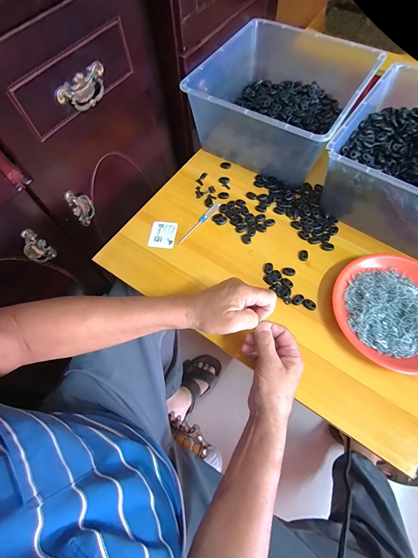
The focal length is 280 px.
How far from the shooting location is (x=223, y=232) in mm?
548

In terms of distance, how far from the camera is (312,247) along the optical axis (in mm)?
525

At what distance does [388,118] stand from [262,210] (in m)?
0.289

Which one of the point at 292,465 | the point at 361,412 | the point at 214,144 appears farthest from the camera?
the point at 292,465

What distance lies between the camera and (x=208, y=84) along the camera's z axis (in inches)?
23.24

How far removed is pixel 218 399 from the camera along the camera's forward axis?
2.864 feet

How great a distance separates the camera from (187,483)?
46.4 centimetres

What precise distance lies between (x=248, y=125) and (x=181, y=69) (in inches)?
6.88

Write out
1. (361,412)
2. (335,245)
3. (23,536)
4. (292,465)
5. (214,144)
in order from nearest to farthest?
(23,536) < (361,412) < (335,245) < (214,144) < (292,465)

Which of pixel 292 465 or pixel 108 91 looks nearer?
pixel 108 91

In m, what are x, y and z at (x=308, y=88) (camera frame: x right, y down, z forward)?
(0.231, -0.437, 0.648)

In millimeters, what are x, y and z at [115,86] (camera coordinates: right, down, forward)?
(-154, -318, 464)

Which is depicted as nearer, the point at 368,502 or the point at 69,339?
the point at 69,339

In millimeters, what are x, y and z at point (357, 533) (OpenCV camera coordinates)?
(237, 408, 450)

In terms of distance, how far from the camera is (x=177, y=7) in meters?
0.459

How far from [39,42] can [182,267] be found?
14.22 inches

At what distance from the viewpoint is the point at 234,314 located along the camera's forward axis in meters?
0.361

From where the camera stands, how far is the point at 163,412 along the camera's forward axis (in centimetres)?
51.6

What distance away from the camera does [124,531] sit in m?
0.270

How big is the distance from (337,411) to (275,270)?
9.43 inches

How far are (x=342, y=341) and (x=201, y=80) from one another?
566 mm

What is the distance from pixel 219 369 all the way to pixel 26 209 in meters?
0.687

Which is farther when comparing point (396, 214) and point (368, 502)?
point (368, 502)
